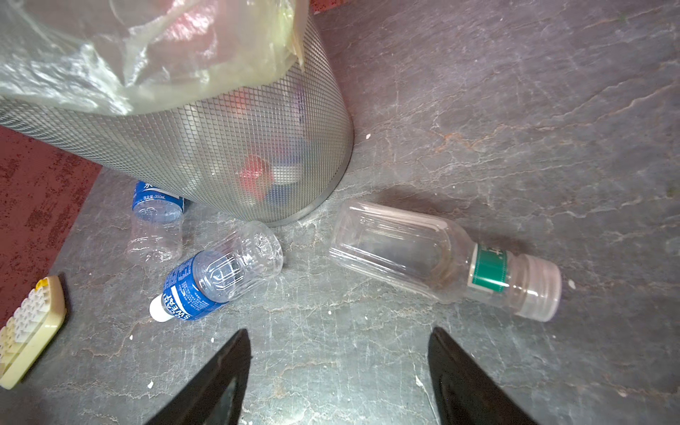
From this vantage point, how far off is the point at (127, 402), in centimeters?
Answer:
It's 30.1 centimetres away.
Give the depth of the point at (335, 384) relative to the camera. In centimeters, please.
Answer:
The point at (335, 384) sits about 22.1 centimetres away.
At what distance from the camera does the point at (268, 378) appear, in centimeters?
Answer:
The depth is 24.6 centimetres.
Let me know the depth of the point at (511, 234). In centimeters, please.
Answer:
I'd say 21.1 centimetres.
dist the point at (511, 234) to the point at (127, 402), in centimeters?
Answer:
Looks like 47.6 centimetres.
Is the point at (567, 26) more than 20 centimetres from where the picture was taken? Write 1 for yes and 0 for no.
Answer:
1
whether the point at (595, 84) is farther from the viewer than the point at (104, 256)
Write 1 for yes and 0 for no.
Answer:
0
